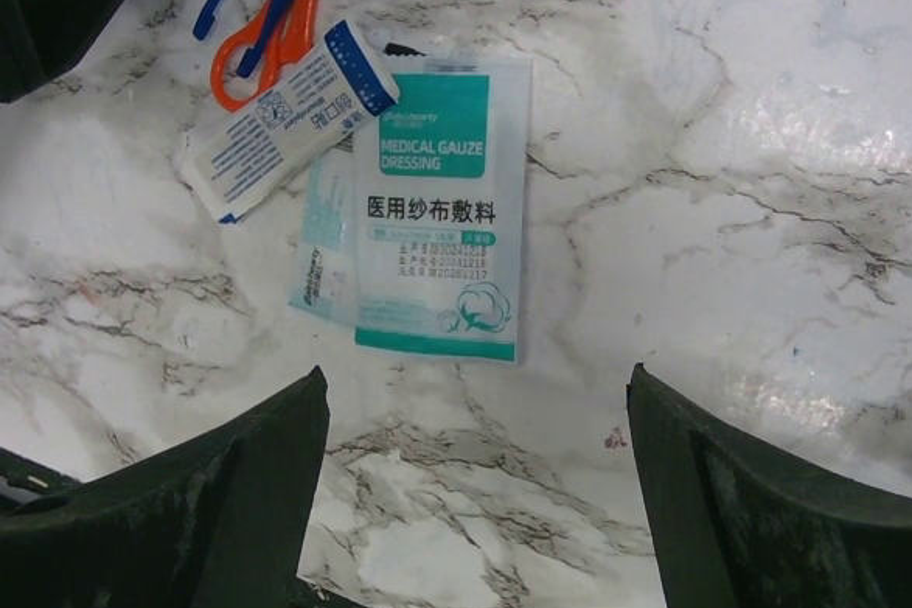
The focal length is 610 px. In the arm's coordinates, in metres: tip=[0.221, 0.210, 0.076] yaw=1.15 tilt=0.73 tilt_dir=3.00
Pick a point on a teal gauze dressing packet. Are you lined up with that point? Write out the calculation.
Teal gauze dressing packet: at (440, 160)
Where the gripper would land, going straight down: (527, 338)
Offset right in the image ≈ -0.027 m
Offset up in the image ≈ 0.059 m
Image right, in the arm's axes = (cos(yaw), sin(yaw)) = (cos(1.15), sin(1.15)) = (0.408, 0.913)
Image up, in the arm's axes = (-sin(yaw), cos(yaw)) = (-0.913, 0.408)
Move = offset right * image right + offset up * image up = -0.027 * (0.408, 0.913) + 0.059 * (-0.913, 0.408) = (-0.065, -0.001) m
Goal = tip + move = (0.221, 0.210) + (-0.065, -0.001) = (0.156, 0.209) m
Length of the move = sqrt((-0.065)^2 + (-0.001)^2) = 0.065 m
Lined up (within 0.02 m)? 0.065 >= 0.02, so no
